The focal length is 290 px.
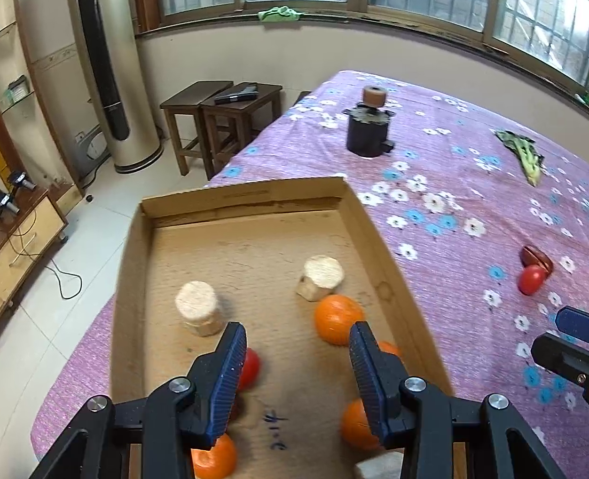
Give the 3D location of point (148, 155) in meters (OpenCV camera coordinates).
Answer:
(-0.974, -0.575, 1.718)

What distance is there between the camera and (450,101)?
55.9cm

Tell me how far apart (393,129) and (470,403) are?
1.498 ft

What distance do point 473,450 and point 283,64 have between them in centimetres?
155.6

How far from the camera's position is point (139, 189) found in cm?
157.1

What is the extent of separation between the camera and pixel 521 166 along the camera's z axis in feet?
1.304

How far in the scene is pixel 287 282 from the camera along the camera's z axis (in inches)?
9.28

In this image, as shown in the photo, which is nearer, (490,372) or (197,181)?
(490,372)

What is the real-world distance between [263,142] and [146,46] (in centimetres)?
178.9

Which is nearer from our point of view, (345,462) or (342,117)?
(345,462)

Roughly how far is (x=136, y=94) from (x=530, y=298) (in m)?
1.967

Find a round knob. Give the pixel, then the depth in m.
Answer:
[374, 97], 0.337 m

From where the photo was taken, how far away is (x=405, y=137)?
0.425m

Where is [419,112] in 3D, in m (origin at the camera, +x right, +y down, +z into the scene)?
(0.248, -0.257, 0.503)

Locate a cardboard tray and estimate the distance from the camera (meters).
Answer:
[392, 296], 0.216 meters

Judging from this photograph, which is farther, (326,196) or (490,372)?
(326,196)

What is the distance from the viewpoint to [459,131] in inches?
18.14

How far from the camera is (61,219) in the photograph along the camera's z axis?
1.205 metres

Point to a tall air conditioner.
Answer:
(107, 59)

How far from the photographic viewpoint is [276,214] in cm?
28.9
